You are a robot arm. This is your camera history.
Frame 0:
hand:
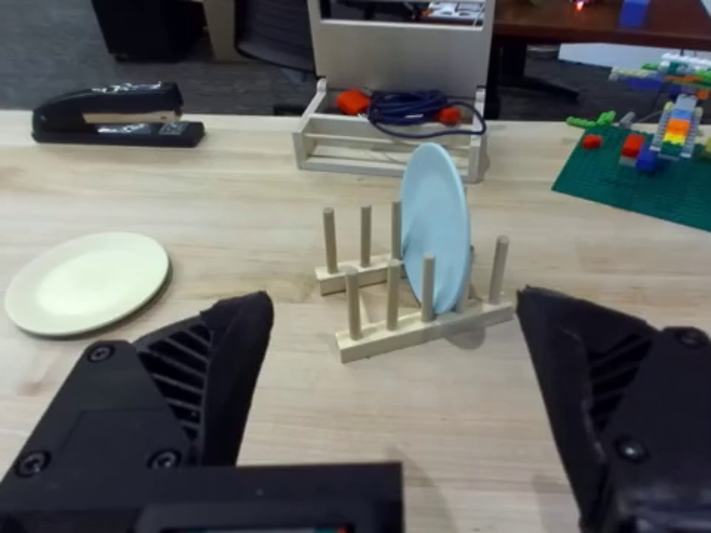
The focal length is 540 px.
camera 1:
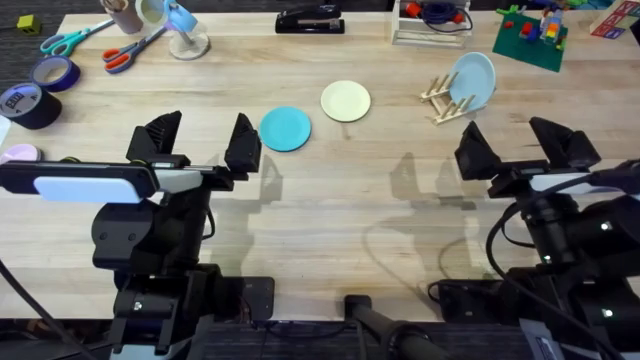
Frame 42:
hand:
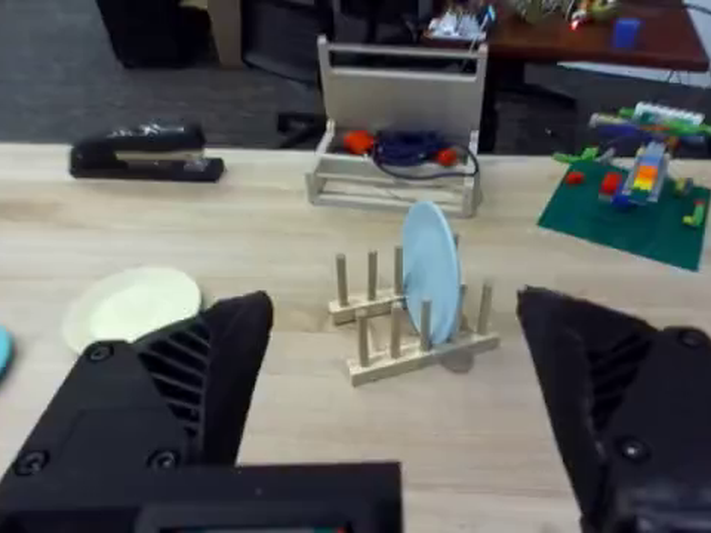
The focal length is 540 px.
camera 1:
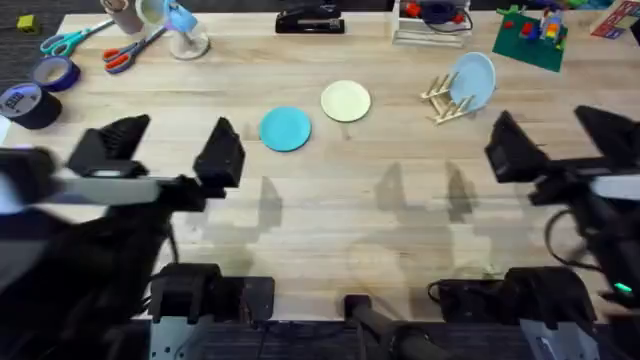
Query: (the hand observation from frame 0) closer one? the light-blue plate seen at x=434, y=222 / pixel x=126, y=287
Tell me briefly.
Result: The light-blue plate seen at x=434, y=222.
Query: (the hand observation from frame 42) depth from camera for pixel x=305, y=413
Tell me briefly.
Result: Estimated at 414 millimeters.
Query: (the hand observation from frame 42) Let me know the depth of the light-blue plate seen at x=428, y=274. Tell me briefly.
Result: 426 millimeters, roughly.
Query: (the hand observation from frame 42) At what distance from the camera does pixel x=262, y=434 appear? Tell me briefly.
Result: I'd estimate 404 millimeters.
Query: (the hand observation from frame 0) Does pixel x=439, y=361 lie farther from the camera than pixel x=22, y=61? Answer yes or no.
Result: no
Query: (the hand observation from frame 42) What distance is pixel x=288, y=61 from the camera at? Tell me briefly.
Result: The camera is 2044 millimeters from pixel x=288, y=61.
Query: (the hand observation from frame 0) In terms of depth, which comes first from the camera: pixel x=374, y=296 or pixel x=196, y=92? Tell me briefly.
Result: Pixel x=374, y=296, it seems.
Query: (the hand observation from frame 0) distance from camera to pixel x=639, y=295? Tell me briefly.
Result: Pixel x=639, y=295 sits about 397 millimeters away.
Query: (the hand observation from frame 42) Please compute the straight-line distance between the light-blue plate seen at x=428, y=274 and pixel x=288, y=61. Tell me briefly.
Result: Just about 1822 millimeters.
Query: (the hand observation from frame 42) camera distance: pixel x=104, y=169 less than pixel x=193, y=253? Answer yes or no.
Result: no
